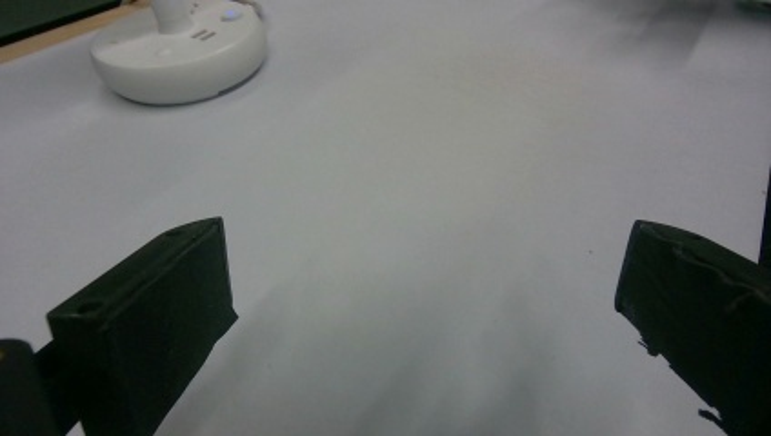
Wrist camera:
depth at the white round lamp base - 26.0 centimetres
